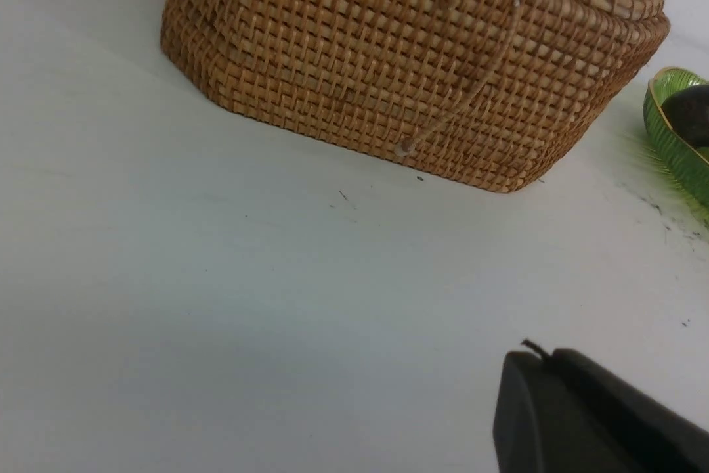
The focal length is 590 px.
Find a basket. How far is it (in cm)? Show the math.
Pixel: (413, 86)
Edges: (205, 96), (614, 96)
Size in the image = 614 - 205 = 409 px
Physical size ≈ 22.2 cm
Depth = focal length × physical size / size in the image = 590 × 22.2 / 409 = 32.0 cm
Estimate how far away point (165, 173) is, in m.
0.280
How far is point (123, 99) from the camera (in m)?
0.303
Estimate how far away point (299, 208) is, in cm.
30.2
